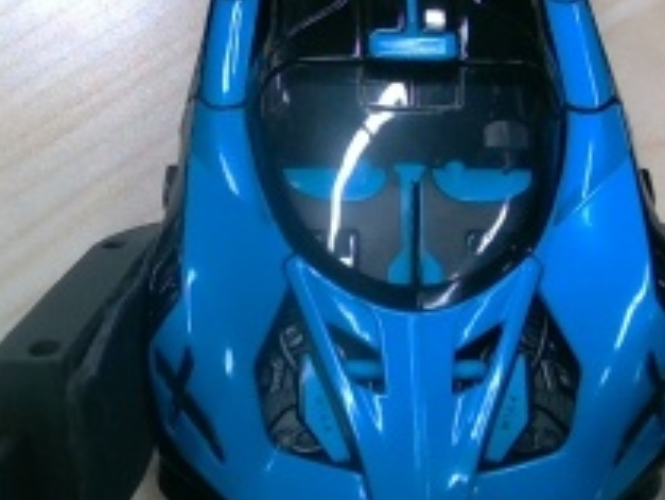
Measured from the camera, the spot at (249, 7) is 0.091 m away.
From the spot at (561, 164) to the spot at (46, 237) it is 0.085 m.
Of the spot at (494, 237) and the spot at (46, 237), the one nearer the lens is the spot at (494, 237).
